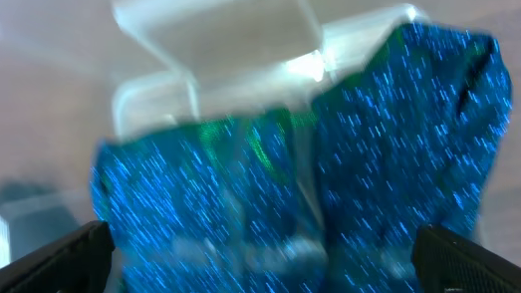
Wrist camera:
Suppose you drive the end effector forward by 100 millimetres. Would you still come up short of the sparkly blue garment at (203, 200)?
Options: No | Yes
No
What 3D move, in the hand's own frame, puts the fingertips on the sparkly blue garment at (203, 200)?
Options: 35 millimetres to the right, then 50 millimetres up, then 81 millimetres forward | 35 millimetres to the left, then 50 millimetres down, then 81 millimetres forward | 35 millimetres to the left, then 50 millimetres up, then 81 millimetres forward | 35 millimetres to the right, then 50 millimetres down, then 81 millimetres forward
35 millimetres to the left, then 50 millimetres down, then 81 millimetres forward
